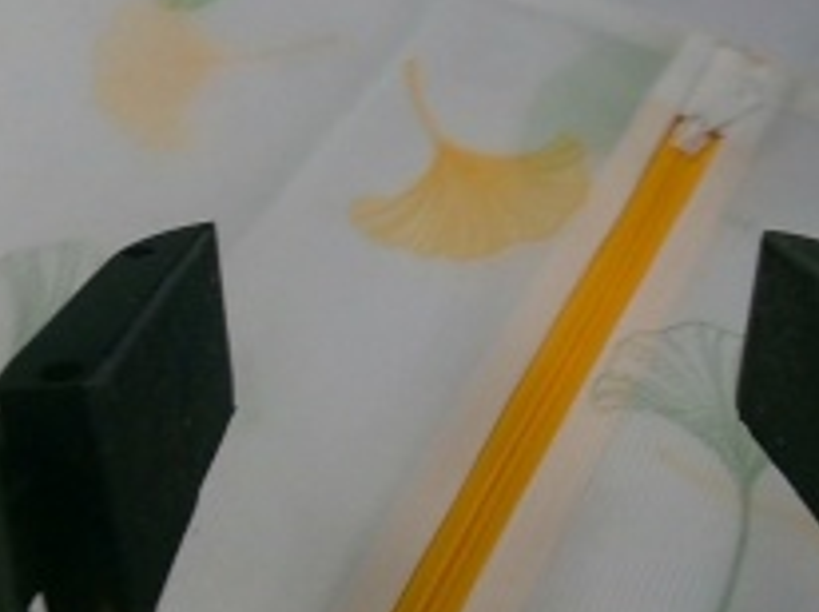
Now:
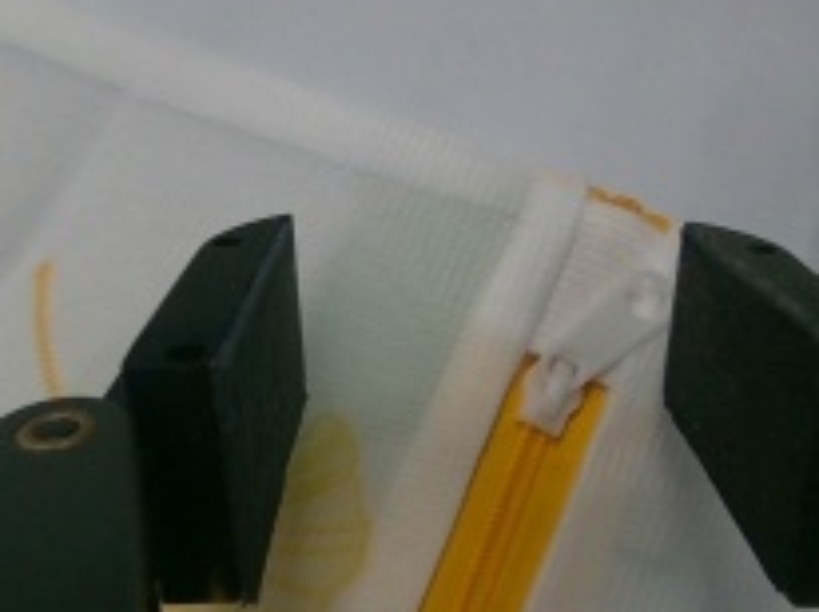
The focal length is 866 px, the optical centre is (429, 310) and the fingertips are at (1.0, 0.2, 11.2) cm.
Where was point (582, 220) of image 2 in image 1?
[711, 57]
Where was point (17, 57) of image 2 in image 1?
out of view
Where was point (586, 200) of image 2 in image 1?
[716, 47]
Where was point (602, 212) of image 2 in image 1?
[725, 53]
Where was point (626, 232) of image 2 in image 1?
[738, 63]
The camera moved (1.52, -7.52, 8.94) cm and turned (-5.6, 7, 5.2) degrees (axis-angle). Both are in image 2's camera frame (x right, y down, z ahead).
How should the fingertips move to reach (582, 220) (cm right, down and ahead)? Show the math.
In image 1: (711, 57)
Lens distortion: small
Without the rotation = (711, 57) rotated by (5.6, -7, -5.2) degrees = (578, -49)
Disparity in y = -49 - 220 = -269 px
Pixels from centre = -49 - 310 = -359 px
Depth = (focal length · move down - pixels from centre · move ahead) / disparity = (866 · (-7.52) - (-359) · 8.94) / (-269) = (-6512.32 - (-3209.46)) / (-269) = -3302.86 / (-269) = 12.3 cm
Right of the camera = (x - centre x) · depth / focal length = (582 - 429) · 12.3 / 866 = 2.2 cm
Down from the camera = (y - centre y) · depth / focal length = (220 - 310) · 12.3 / 866 = -1.3 cm
From the fingertips = (right, down, depth) - fingertips = (2.2, -1.3, 12.3) - (1.0, 0.2, 11.2) = (1.2, -1.5, 1.1) cm
Between the fingers? no
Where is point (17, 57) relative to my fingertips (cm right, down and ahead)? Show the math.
In image 1: out of view, so can't triangulate
Estimated depth ≈ 13.3 cm
Right of the camera = (x - centre x) · depth / focal length = (17 - 429) · 13.3 / 866 = -6.3 cm
Down from the camera = (y - centre y) · depth / focal length = (57 - 310) · 13.3 / 866 = -3.9 cm
From the fingertips = (right, down, depth) - fingertips = (-6.3, -3.9, 13.3) - (1.0, 0.2, 11.2) = (-7.3, -4.1, 2.1) cm
Between the fingers? no
